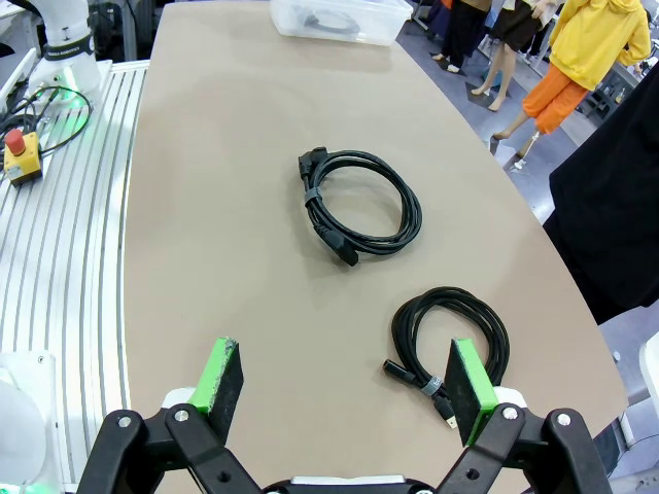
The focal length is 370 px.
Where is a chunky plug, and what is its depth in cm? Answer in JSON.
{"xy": [338, 245], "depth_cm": 38.8}
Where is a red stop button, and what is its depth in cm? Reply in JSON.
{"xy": [23, 154], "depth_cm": 50.9}
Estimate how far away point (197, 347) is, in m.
0.327
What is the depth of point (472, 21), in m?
2.756
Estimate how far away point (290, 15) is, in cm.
68.3
